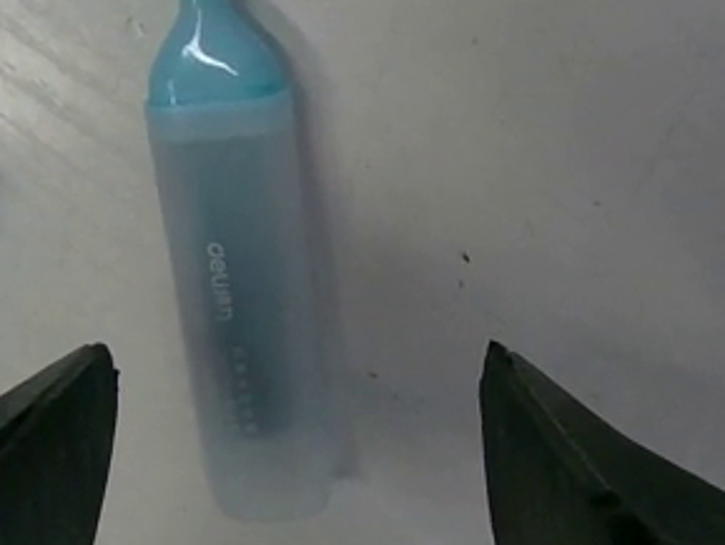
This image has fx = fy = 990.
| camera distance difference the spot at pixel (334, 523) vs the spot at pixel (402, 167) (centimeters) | 2.9 |
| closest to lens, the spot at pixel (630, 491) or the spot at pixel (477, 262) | spot at pixel (630, 491) |
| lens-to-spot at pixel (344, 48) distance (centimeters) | 15.7 |
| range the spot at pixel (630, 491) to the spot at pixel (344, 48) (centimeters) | 9.0 |
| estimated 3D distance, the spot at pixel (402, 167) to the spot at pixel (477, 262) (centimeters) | 2.1 |
